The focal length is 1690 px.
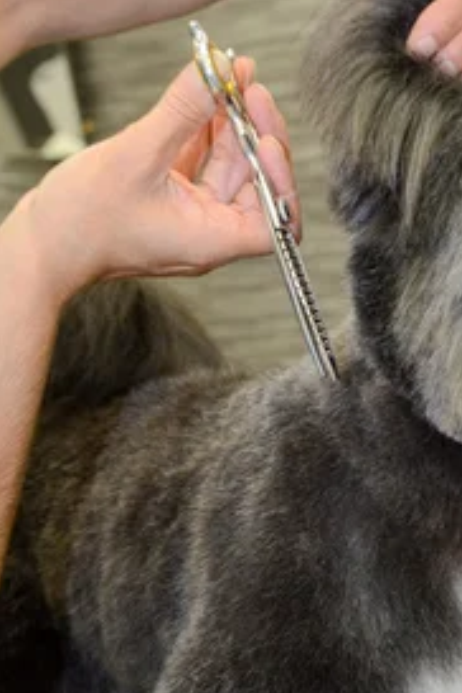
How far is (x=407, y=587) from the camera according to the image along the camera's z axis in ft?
3.66

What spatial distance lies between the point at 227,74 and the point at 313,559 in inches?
12.9

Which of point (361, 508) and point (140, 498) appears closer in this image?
point (361, 508)

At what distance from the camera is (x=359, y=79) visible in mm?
1118

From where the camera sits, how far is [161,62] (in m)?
4.04

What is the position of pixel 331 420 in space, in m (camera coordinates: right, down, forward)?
(0.07, 0.05, 1.19)

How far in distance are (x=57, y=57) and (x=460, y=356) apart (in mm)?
2946

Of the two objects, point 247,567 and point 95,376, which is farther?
point 95,376

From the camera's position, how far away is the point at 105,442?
1527 millimetres

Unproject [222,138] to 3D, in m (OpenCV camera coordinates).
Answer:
(-0.01, -0.14, 1.11)

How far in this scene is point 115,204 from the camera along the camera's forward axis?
3.38 ft

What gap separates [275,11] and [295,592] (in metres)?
2.76

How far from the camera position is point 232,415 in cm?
134

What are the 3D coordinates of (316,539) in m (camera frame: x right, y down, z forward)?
(0.06, 0.13, 1.13)

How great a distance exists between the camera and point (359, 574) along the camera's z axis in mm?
1117

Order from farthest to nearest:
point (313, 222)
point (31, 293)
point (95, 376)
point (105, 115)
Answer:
point (105, 115) → point (313, 222) → point (95, 376) → point (31, 293)

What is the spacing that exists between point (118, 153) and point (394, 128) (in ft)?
0.65

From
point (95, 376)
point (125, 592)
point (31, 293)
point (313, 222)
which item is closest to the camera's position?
point (31, 293)

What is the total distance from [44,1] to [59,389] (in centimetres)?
47

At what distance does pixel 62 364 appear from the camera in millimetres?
1619

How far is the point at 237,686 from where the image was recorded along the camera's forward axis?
113 cm

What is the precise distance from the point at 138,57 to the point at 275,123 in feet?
10.0

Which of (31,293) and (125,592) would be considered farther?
(125,592)
